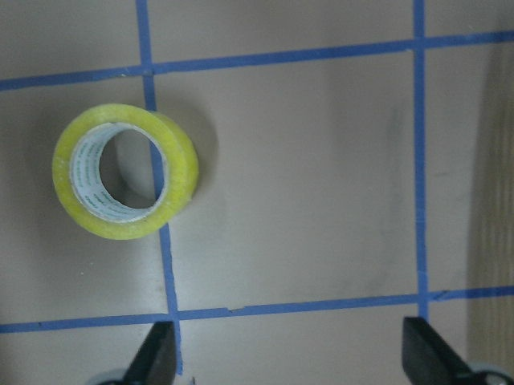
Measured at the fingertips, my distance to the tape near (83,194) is 8.9 inches.
